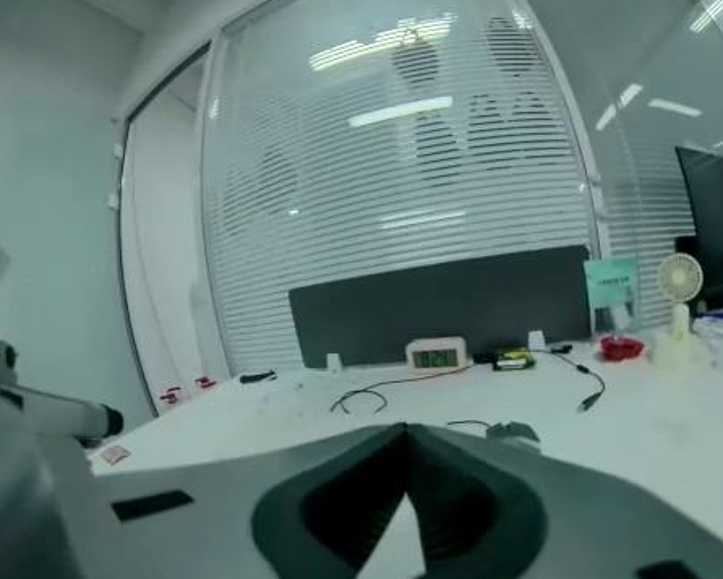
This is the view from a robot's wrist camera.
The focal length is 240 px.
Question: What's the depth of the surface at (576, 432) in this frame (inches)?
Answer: about 8.1 inches

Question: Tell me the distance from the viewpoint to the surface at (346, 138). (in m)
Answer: about 0.692 meters

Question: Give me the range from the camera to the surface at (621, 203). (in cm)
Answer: about 40.1 centimeters

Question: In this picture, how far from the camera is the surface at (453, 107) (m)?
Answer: about 0.577 meters

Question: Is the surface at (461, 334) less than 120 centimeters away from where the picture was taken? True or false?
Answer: true

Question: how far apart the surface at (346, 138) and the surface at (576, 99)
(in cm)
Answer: about 68.7 centimeters

